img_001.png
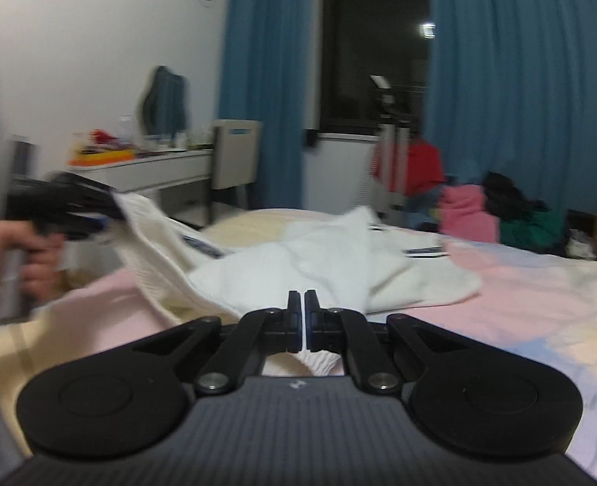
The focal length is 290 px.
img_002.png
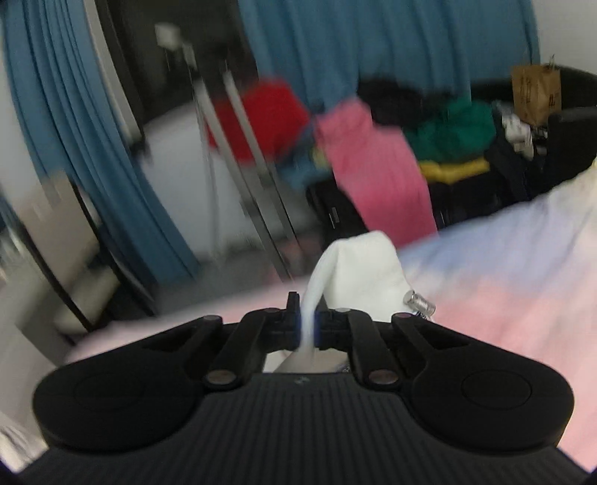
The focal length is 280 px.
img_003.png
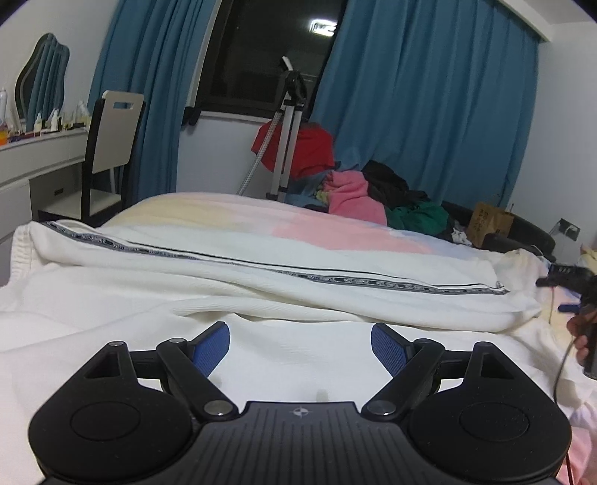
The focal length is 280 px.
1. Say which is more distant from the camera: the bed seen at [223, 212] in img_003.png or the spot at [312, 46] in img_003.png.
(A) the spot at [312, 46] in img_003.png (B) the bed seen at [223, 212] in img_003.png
(A) the spot at [312, 46] in img_003.png
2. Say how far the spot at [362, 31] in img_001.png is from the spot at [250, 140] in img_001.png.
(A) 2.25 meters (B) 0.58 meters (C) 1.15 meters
(C) 1.15 meters
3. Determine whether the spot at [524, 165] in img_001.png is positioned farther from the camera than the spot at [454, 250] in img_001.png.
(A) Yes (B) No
(A) Yes
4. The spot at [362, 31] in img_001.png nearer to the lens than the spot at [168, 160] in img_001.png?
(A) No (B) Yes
(A) No
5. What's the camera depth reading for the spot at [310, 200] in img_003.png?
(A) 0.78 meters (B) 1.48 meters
(B) 1.48 meters
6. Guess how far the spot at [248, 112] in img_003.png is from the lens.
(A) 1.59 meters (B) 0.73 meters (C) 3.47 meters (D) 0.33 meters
(A) 1.59 meters
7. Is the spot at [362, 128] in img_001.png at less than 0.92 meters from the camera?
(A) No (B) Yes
(A) No
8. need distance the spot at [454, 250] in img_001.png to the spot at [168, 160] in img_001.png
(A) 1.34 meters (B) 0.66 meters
(A) 1.34 meters
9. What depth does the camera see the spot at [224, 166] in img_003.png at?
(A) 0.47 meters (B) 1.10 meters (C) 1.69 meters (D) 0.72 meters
(C) 1.69 meters
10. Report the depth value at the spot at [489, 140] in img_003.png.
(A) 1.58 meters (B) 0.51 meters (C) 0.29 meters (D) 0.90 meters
(A) 1.58 meters
